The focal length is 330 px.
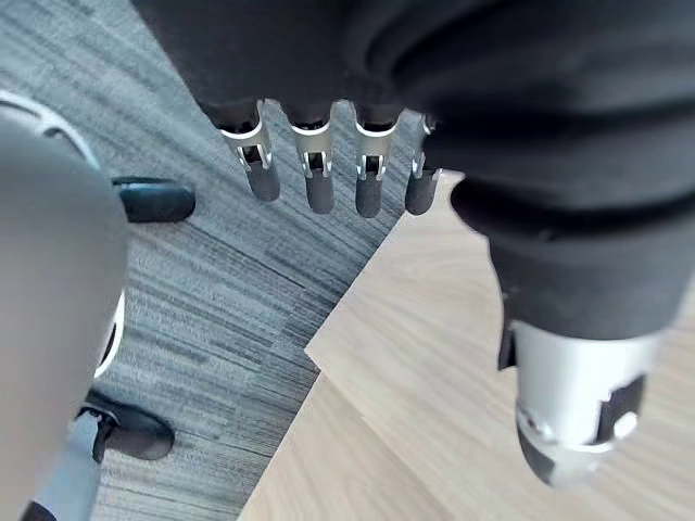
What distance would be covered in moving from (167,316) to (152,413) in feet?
0.53

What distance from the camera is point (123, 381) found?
517 millimetres

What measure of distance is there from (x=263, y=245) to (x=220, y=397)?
0.921ft

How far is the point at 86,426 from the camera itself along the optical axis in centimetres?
48.8

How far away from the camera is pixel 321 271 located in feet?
2.13

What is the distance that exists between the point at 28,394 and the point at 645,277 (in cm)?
16.3

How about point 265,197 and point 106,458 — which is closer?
point 265,197

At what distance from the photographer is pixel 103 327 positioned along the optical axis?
0.447 ft

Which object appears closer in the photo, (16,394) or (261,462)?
(16,394)

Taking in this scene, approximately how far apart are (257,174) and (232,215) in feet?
1.50

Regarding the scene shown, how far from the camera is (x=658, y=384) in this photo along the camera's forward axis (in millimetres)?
234

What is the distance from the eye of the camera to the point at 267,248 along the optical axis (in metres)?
0.60

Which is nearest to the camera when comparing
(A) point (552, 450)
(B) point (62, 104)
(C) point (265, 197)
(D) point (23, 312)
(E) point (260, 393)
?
(A) point (552, 450)

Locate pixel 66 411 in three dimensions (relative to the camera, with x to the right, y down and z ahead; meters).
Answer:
(-0.112, 0.055, 0.126)

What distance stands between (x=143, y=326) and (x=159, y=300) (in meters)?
0.05

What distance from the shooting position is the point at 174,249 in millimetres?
531

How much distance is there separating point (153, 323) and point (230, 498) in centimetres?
35.9

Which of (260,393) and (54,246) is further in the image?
(260,393)

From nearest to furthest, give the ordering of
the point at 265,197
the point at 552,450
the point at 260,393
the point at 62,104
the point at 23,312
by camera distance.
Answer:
the point at 552,450 < the point at 23,312 < the point at 265,197 < the point at 62,104 < the point at 260,393

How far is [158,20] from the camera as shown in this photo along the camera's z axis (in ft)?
0.18

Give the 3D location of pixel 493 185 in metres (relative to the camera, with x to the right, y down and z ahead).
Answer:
(0.022, -0.014, 0.053)

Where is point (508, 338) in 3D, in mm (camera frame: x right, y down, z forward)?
(29, 13, 64)

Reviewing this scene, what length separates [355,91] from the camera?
6.5 cm
